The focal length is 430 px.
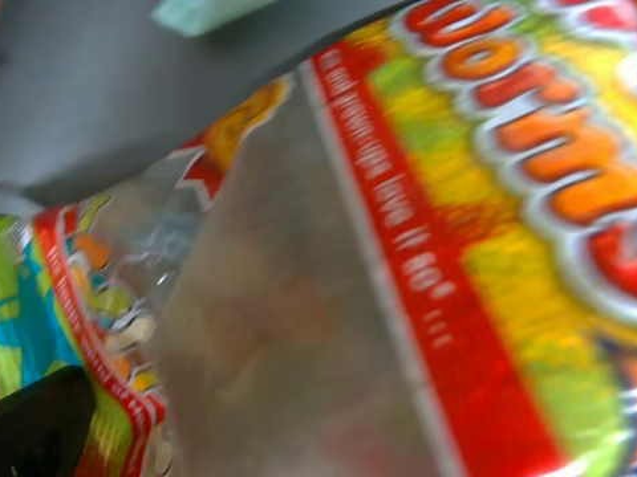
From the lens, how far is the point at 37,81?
0.09 m

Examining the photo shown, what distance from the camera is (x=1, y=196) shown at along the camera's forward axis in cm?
9.6

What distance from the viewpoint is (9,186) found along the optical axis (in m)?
0.10

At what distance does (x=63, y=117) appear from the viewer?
9.4 centimetres
